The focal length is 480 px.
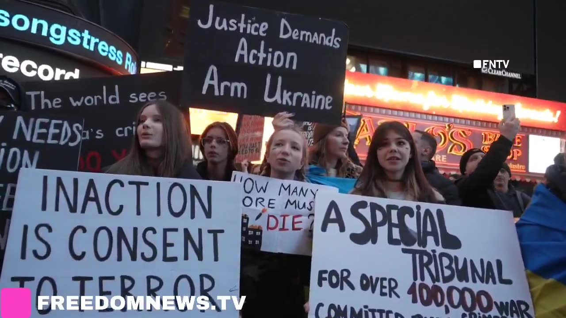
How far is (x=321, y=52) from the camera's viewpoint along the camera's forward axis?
2791 mm

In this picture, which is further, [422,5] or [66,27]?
[422,5]

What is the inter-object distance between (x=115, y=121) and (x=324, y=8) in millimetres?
7610

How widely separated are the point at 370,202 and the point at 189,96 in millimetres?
1150

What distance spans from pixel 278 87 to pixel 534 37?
10.8 metres

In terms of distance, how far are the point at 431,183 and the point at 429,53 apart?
27.1 ft

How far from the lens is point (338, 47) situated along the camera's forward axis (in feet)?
9.25

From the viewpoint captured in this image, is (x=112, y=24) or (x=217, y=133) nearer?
(x=217, y=133)

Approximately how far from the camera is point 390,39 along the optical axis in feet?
33.7

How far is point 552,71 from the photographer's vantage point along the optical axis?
11297mm

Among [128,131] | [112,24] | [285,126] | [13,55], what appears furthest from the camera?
[112,24]

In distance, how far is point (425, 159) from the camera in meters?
3.43

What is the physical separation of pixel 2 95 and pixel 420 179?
7.57 feet

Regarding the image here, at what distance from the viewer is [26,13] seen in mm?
4797

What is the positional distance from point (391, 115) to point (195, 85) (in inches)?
269

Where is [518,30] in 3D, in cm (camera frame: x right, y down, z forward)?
(550, -301, 1121)

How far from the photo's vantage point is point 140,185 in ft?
6.28

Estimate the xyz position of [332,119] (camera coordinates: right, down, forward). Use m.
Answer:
(0.28, -0.23, 2.74)

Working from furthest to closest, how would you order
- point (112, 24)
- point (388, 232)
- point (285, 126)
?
point (112, 24) > point (285, 126) > point (388, 232)

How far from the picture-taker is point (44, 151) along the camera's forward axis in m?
2.20

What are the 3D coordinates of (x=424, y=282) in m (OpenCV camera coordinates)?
(0.57, 0.50, 1.93)

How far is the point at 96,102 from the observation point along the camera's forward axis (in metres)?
3.16

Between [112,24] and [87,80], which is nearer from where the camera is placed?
[87,80]
